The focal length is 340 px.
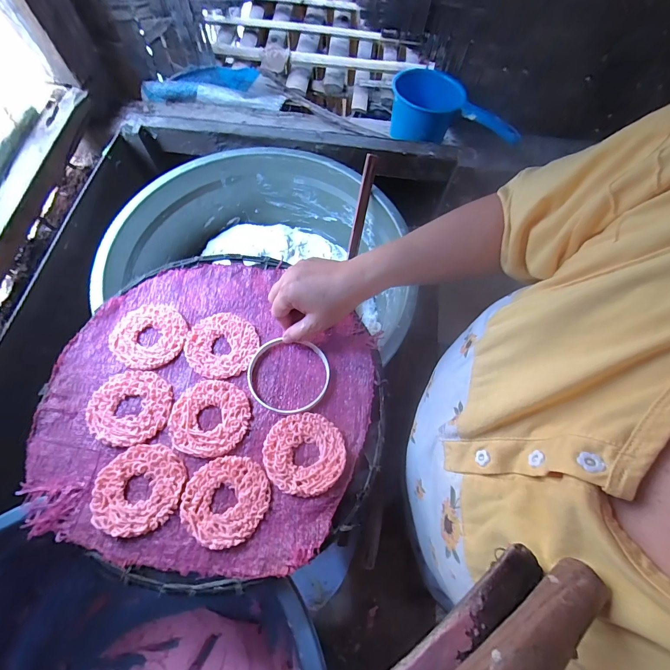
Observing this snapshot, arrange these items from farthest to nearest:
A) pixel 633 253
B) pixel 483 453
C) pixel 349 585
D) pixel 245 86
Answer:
pixel 245 86, pixel 349 585, pixel 483 453, pixel 633 253

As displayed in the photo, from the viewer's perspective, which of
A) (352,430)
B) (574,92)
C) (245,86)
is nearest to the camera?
(352,430)

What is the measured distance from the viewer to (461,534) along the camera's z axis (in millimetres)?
263

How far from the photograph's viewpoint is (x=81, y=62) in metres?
0.565

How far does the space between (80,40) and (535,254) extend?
76.4 centimetres

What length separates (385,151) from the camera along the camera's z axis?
521mm

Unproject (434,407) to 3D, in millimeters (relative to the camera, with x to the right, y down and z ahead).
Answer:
(94, 69, 326)

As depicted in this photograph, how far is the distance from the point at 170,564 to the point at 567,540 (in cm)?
31.4

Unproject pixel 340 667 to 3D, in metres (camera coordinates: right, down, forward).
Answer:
(0.007, 0.409, 0.424)

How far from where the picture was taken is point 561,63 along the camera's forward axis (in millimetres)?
537

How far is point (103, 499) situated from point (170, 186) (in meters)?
0.426

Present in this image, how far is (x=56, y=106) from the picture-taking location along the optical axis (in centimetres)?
57.8

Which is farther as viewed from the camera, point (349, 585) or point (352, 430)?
point (349, 585)

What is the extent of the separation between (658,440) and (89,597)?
1.983ft

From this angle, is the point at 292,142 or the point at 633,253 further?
the point at 292,142

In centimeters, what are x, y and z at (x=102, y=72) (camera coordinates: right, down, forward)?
(-41.3, -46.6, 61.2)

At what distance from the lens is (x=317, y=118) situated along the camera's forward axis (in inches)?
26.11

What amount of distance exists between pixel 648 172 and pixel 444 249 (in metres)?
0.165

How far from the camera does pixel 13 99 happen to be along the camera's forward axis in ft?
1.877

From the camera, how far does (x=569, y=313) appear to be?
0.227 metres

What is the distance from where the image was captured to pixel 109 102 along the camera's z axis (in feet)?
2.093

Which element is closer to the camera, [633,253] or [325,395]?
[633,253]

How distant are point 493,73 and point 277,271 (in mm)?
508
